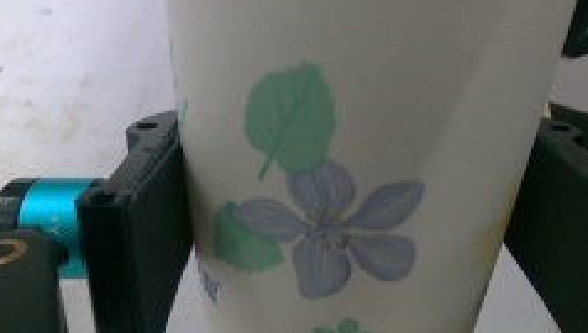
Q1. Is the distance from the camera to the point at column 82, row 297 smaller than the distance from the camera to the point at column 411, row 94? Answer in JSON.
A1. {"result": false}

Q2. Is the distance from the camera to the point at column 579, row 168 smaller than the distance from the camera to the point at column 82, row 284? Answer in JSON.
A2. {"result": true}

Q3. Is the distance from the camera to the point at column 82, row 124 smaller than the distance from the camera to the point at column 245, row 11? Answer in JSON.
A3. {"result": false}

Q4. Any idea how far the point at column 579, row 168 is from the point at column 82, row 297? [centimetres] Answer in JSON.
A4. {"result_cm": 13.6}

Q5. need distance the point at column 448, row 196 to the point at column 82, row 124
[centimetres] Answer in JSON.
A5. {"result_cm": 15.6}

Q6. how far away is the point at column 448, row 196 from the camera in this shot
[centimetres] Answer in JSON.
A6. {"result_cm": 6.4}

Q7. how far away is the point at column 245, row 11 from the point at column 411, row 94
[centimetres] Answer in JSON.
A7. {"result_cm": 2.1}

